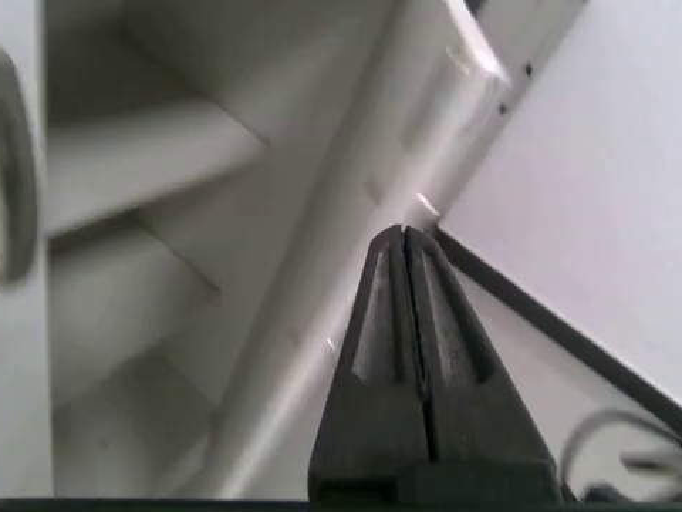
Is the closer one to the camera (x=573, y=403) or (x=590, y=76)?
(x=590, y=76)

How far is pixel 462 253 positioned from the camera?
3.541ft

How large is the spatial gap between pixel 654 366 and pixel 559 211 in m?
0.405

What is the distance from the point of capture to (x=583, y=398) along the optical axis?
40.16 inches

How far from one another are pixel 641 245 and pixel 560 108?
0.320m

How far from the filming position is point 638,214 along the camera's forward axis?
0.894 meters

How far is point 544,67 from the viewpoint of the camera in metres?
0.869

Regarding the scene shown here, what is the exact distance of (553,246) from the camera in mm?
991

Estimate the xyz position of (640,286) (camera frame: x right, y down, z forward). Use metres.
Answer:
(0.621, 0.064, 0.938)

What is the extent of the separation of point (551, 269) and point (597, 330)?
17.3 centimetres

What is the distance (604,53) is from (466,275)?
20.64 inches

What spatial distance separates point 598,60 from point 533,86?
0.119 m

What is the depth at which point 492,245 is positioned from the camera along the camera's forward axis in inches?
41.49

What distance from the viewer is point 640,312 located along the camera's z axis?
95.5 cm

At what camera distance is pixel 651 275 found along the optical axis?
0.920 meters

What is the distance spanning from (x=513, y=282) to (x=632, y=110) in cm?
42.2

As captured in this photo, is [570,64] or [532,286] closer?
[570,64]

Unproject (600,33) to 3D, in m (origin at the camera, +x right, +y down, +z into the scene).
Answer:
(0.467, -0.401, 0.820)

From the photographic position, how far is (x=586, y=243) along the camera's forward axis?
95.8 centimetres

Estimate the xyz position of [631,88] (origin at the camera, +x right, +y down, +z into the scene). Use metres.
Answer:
(0.531, -0.306, 0.829)

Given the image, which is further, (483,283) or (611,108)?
(483,283)
